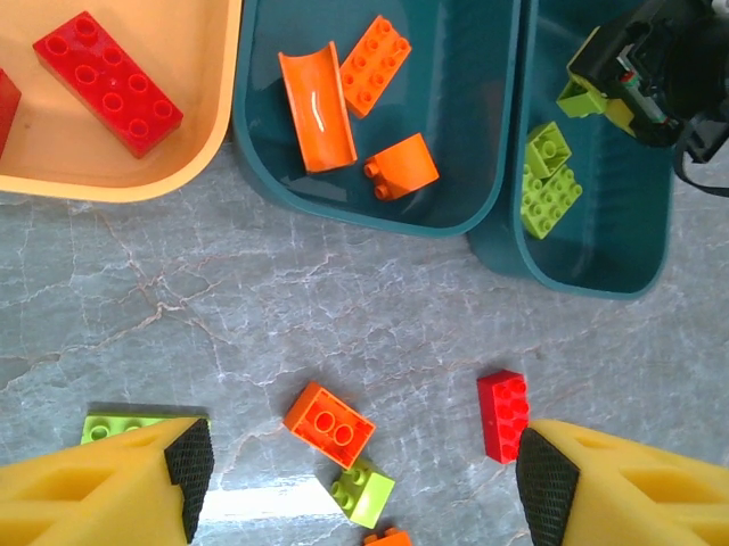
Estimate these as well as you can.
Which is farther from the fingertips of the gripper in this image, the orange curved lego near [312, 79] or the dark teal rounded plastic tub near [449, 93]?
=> dark teal rounded plastic tub
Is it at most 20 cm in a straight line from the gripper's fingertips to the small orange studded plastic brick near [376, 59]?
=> No
